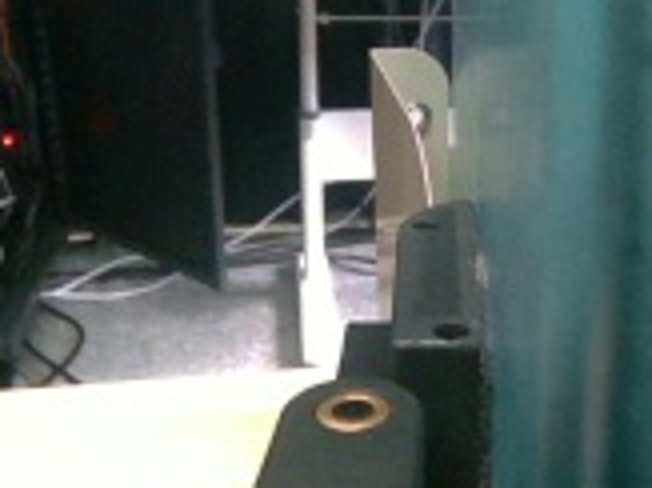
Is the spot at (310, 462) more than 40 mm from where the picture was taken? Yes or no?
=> Yes.
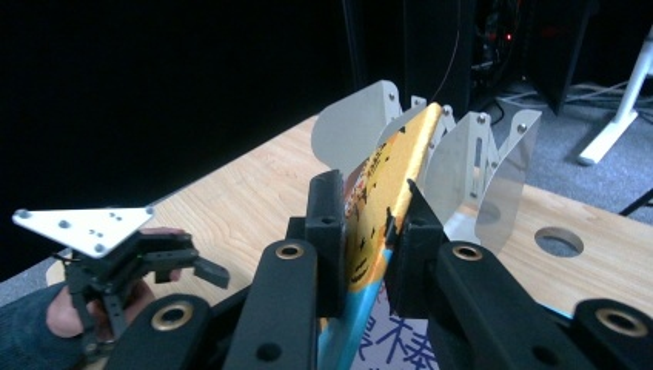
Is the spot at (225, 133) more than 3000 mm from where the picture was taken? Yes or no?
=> No.
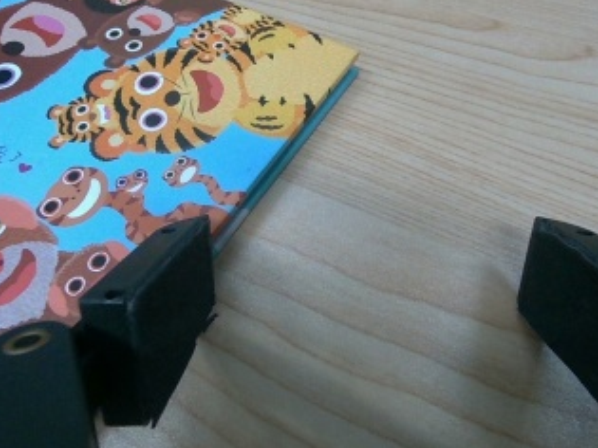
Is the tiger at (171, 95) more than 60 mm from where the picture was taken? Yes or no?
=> Yes.
